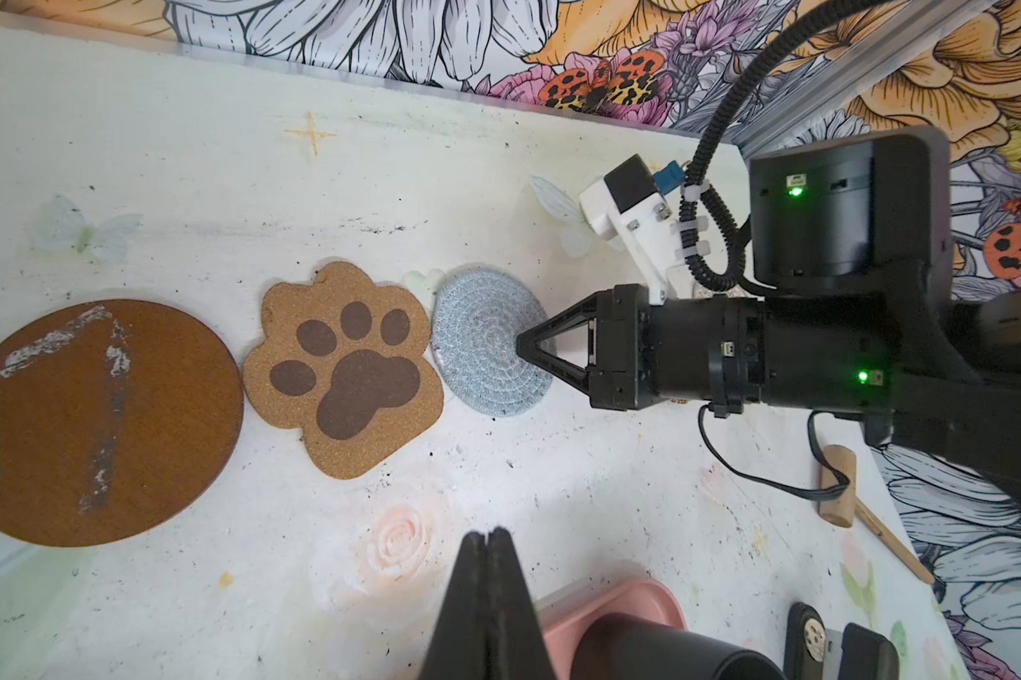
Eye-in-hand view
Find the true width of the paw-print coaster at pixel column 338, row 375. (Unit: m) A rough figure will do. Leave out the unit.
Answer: 0.12
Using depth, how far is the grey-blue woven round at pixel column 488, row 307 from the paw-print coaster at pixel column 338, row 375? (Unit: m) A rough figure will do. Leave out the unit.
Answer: 0.12
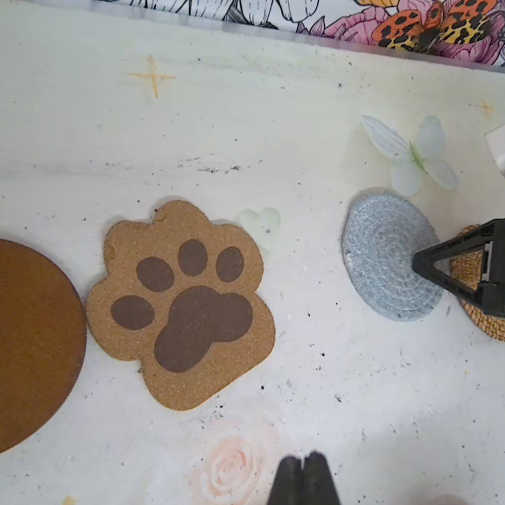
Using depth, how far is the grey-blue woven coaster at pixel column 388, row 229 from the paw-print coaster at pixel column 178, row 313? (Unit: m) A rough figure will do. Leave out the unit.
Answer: 0.19
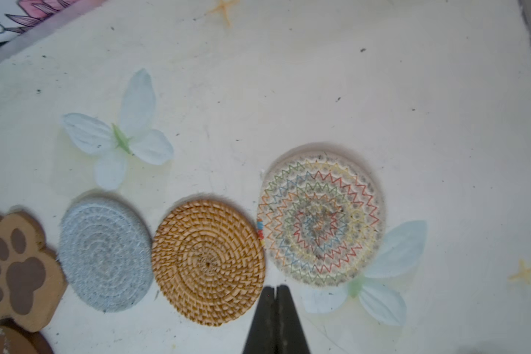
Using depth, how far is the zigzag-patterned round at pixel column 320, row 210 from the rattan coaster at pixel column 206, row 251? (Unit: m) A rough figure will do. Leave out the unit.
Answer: 0.11
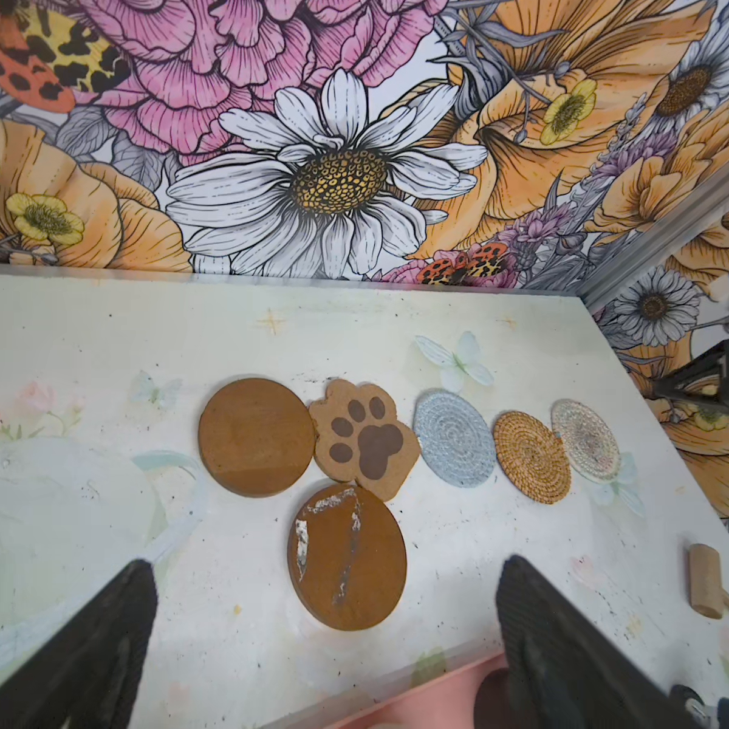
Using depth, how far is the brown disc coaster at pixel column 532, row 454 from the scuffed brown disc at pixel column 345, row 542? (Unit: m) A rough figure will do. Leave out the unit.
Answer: 0.28
